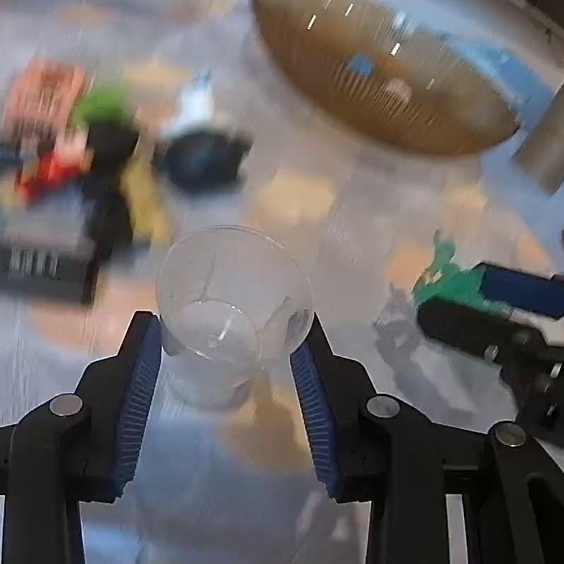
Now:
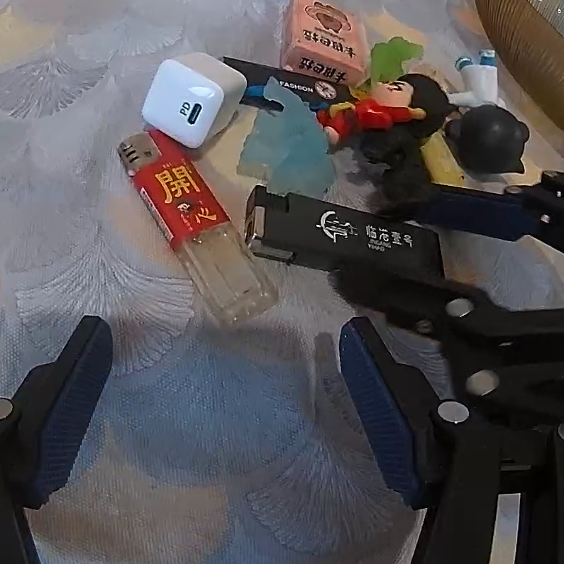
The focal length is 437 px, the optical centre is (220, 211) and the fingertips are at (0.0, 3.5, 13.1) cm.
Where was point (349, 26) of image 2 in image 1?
[69, 84]
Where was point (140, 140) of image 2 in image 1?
out of view
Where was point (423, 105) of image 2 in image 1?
[95, 143]
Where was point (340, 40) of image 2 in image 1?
[52, 100]
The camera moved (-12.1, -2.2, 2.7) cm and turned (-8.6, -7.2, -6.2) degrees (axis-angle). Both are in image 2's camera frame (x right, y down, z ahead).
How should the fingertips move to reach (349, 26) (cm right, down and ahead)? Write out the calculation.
Match in image 1: (69, 84)
Lens distortion: too large to triangulate
Depth ≈ 21.8 cm
Right of the camera ≈ 7.1 cm
Down from the camera ≈ -10.2 cm
From the fingertips = (right, down, depth) − fingertips = (7.1, -10.2, 21.8) − (0.0, 3.5, 13.1) = (7.1, -13.7, 8.7) cm
Between the fingers? no
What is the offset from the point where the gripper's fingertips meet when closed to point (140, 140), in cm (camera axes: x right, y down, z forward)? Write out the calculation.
Match in image 1: out of view, so can't triangulate
Depth ≈ 15.3 cm
Right of the camera = (x − centre x) × depth ÷ focal length = (140 − 220) × 15.3 ÷ 437 = -2.8 cm
Down from the camera = (y − centre y) × depth ÷ focal length = (140 − 211) × 15.3 ÷ 437 = -2.5 cm
From the fingertips = (right, down, depth) − fingertips = (-2.8, -2.5, 15.3) − (0.0, 3.5, 13.1) = (-2.8, -6.0, 2.2) cm
Between the fingers? no
